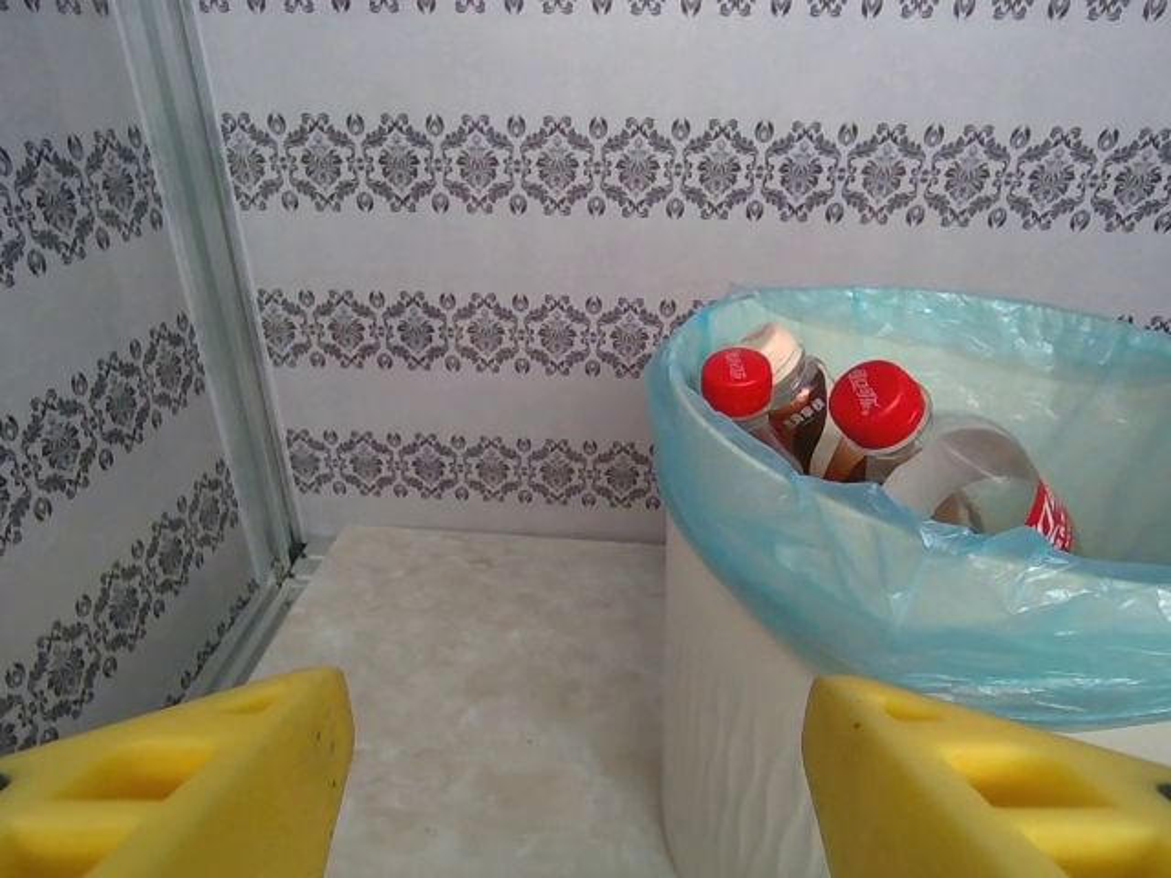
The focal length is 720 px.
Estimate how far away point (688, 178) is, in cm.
53.4
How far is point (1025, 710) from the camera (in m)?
0.20
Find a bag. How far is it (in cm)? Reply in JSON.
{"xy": [1018, 630], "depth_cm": 19.1}
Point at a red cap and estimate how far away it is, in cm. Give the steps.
Location: (875, 401)
Endpoints: (846, 374), (908, 436)
Size in pixels = √((908 − 846)² + (436 − 374)²) = 88 px
Physical size ≈ 3.1 cm
Distance = focal length × physical size / size in pixels = 720 × 3.1 / 88 = 25.4 cm
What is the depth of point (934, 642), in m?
0.20
